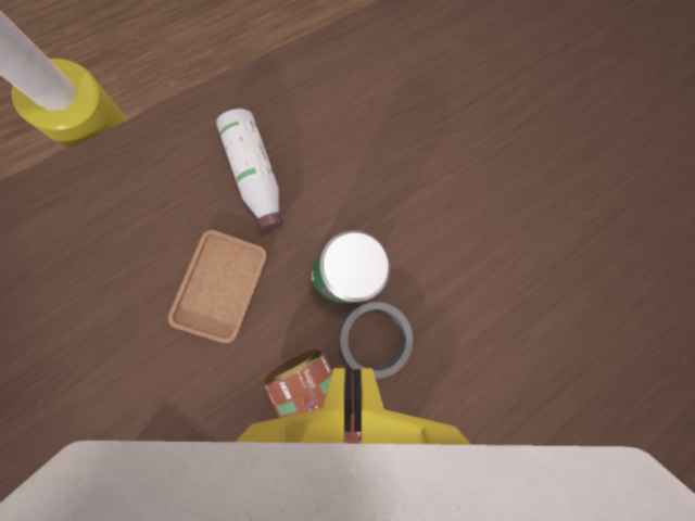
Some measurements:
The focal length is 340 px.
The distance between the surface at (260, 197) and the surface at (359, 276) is 0.160 metres.
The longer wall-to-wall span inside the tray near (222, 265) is 0.114 metres.
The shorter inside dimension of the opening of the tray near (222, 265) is 0.071 metres.
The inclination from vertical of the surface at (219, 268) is 90 deg.
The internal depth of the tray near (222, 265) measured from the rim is 0.009 metres.
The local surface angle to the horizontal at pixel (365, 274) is 0 deg.
